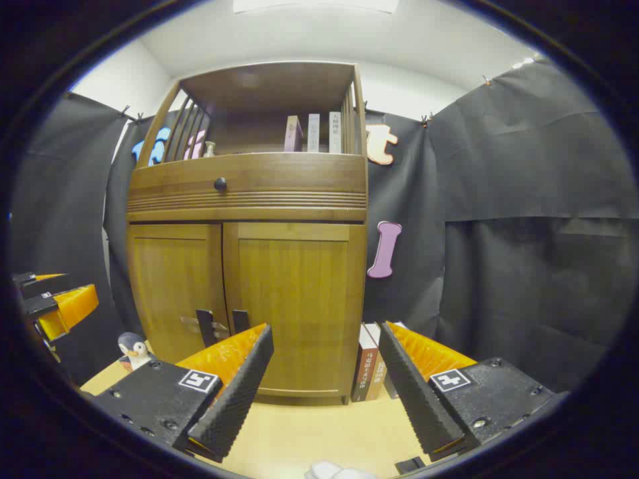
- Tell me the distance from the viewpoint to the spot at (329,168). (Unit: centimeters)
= 39.0
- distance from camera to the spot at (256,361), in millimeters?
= 100
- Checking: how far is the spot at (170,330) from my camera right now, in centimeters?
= 38.4
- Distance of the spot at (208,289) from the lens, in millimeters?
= 384
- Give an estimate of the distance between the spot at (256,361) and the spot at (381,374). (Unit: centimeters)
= 54.1
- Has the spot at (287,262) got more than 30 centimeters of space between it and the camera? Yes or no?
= yes
